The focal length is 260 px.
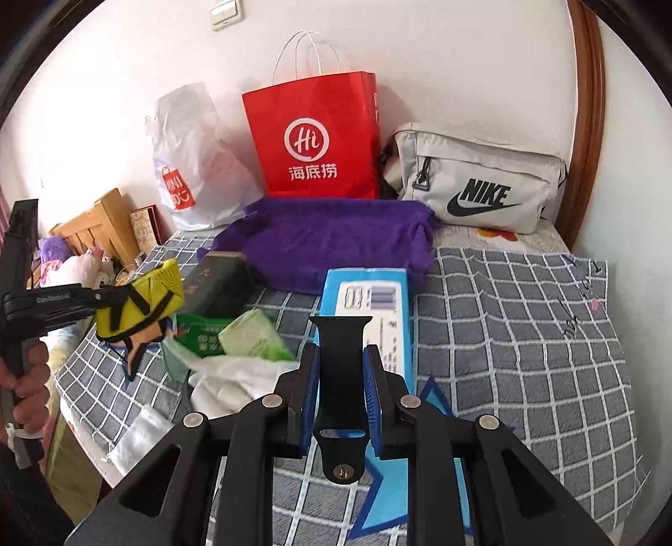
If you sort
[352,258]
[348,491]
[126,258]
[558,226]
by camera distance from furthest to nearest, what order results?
[126,258] > [558,226] > [352,258] > [348,491]

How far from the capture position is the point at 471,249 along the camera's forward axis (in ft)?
1.239

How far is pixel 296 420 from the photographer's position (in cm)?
6.9

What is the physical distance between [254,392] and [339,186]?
0.389 metres

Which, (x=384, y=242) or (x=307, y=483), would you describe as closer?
(x=307, y=483)

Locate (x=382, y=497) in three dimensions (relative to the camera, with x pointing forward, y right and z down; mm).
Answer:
(163, 35, 179)

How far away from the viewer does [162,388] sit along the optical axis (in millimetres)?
254

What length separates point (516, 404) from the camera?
19.7cm

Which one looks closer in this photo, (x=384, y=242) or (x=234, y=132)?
(x=384, y=242)

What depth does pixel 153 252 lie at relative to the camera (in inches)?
19.33

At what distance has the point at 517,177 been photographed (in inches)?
13.73

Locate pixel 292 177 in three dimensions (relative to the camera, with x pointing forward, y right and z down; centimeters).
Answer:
(47.3, -9.5, -21.4)

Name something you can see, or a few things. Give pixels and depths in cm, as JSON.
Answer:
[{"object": "grey pouch", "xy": [479, 184], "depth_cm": 37.3}]

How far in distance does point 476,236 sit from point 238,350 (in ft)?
1.365

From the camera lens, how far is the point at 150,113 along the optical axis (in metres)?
0.306

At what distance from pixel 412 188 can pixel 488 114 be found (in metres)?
0.263

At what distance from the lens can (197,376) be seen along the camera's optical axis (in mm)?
218

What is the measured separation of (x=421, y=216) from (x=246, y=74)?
507mm
